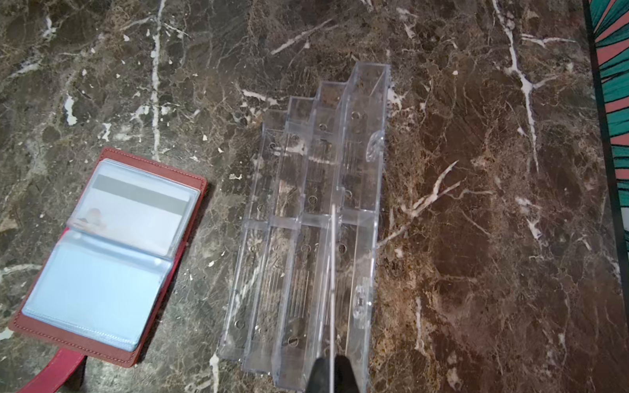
Q: Which is closest to the camera between the point at (105, 185) and the point at (58, 43)?
(A) the point at (105, 185)
(B) the point at (58, 43)
A: A
Q: 6 inches: is the point at (135, 323) farther than that from the camera?
(A) No
(B) Yes
A: B
Q: is the point at (469, 343) more distant from the lens than the point at (558, 19)
(A) Yes
(B) No
A: B
Q: How far does the camera sit from the point at (545, 266)?
(A) 21.9 inches
(B) 14.5 inches
(C) 6.3 inches
(D) 9.6 inches
A: D
Q: Looking at this photo, what's the depth of the point at (607, 282)?
(A) 20.5 inches
(B) 4.3 inches
(C) 9.4 inches
A: C
Q: Calculate the distance from the point at (58, 43) to the point at (558, 19).
(A) 23.1 inches
(B) 105.3 inches
(C) 49.4 inches
A: A
